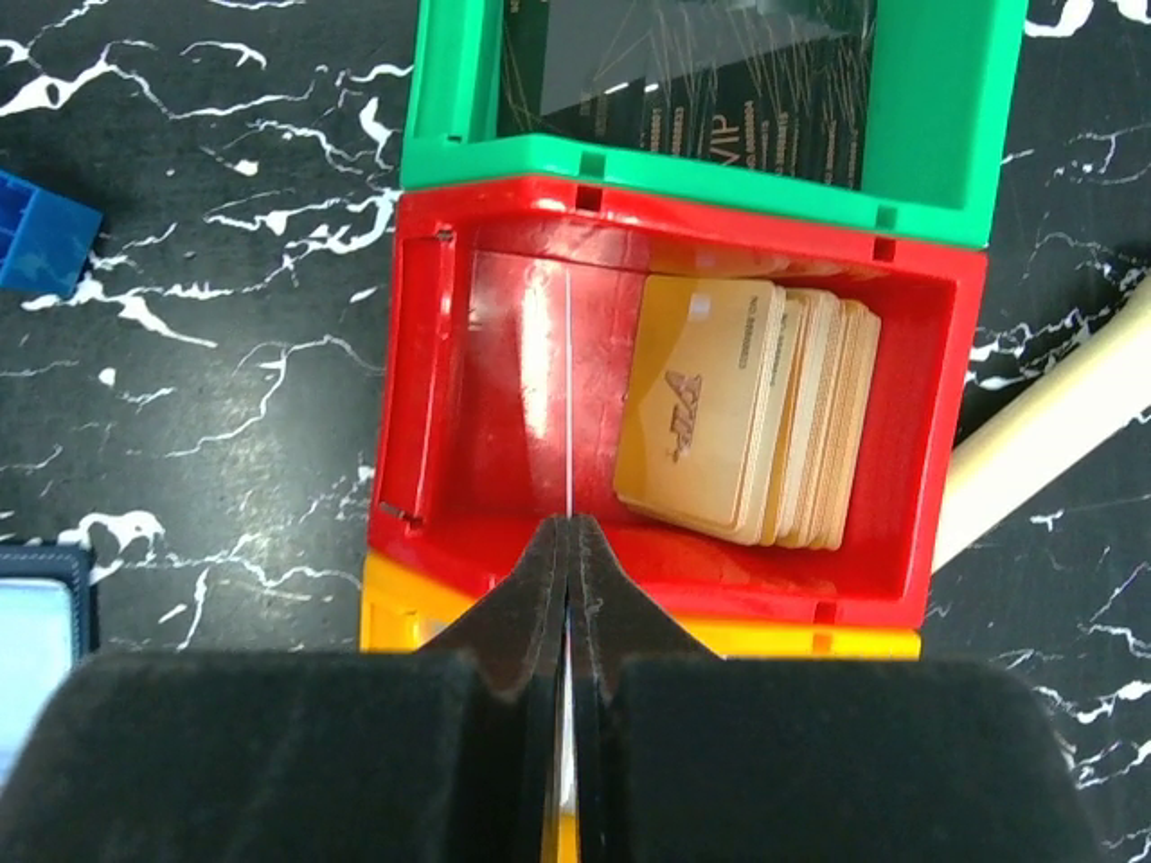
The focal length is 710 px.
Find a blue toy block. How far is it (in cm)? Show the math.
Location: (49, 229)
Opposite edges: (16, 288), (51, 194)
Apparent span = √((51 - 16)² + (288 - 194)²) = 100 px
Physical span ≈ 3.1 cm
Distance = focal length · physical span / apparent span = 710 · 3.1 / 100 = 22.0 cm
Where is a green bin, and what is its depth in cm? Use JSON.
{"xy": [945, 54], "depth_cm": 22.4}
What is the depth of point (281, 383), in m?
0.26
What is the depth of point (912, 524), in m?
0.22
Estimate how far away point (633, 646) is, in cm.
8.1
